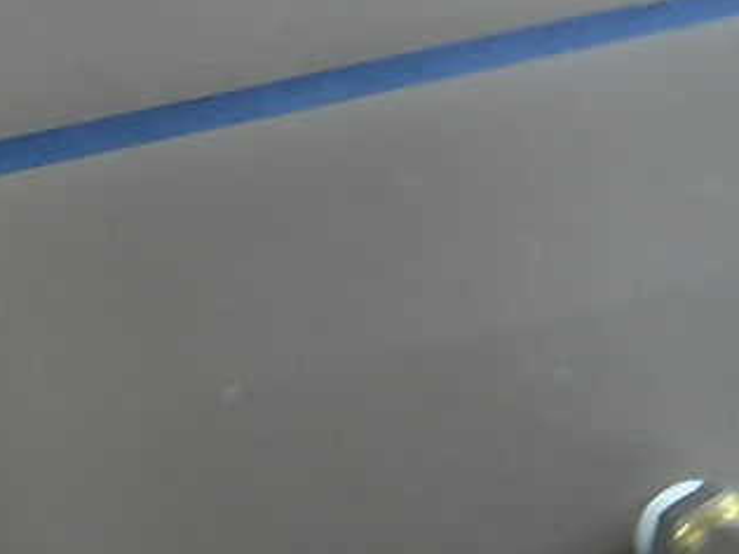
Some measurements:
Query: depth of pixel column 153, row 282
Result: about 31.7 centimetres
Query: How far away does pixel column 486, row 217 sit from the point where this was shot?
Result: about 33.2 centimetres
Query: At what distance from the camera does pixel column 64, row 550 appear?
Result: about 31.2 centimetres
